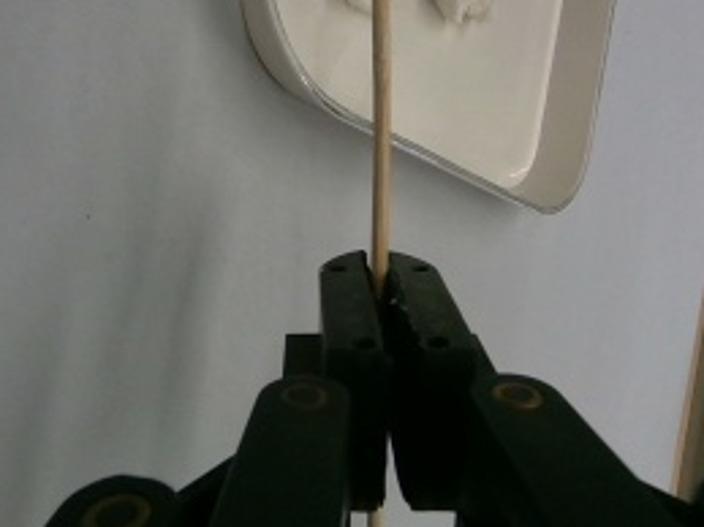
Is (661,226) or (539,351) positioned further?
(661,226)

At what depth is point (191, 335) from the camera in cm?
13.0

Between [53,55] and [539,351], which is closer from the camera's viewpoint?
[53,55]

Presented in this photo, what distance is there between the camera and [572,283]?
260 mm

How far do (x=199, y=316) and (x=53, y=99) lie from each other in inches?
2.10

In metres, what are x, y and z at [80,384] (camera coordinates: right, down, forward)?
(-0.053, 0.024, 0.113)

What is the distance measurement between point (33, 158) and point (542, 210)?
15.1cm

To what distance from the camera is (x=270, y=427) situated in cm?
6.4

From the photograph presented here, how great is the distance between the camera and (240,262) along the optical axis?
13.7 cm

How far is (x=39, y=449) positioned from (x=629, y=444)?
12.24 inches

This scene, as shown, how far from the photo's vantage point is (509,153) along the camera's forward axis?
21.2 cm

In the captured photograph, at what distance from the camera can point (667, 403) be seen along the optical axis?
1.205ft

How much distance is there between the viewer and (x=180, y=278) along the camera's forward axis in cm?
12.7

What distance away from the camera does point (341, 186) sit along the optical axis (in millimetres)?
158

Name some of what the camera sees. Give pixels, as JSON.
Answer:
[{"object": "thin wooden skewer", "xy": [381, 101]}]

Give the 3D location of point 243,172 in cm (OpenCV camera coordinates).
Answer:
(-2.5, -2.1, 13.6)

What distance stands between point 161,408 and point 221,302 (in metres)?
0.027

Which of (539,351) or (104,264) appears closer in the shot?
(104,264)
